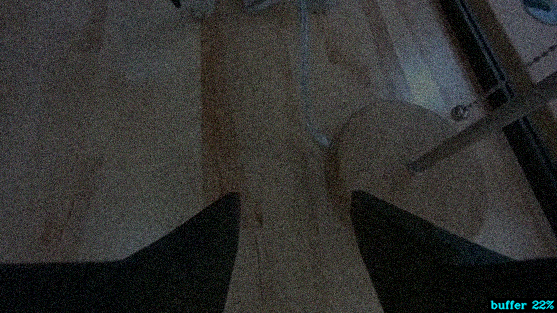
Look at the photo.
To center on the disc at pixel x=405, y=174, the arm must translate right.
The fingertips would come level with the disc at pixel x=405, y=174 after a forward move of 4.6 in.
